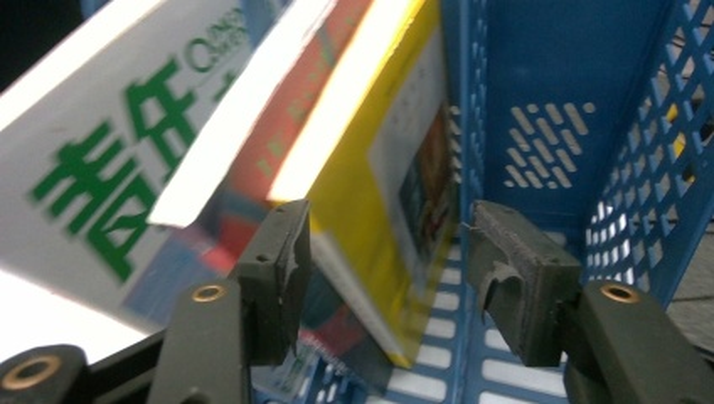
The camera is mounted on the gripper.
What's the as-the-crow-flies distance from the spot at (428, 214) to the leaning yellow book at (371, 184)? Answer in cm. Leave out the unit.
10.2
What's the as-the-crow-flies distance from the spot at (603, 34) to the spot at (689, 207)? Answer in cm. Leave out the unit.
10.4
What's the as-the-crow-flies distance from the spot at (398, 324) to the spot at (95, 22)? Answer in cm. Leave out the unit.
22.2
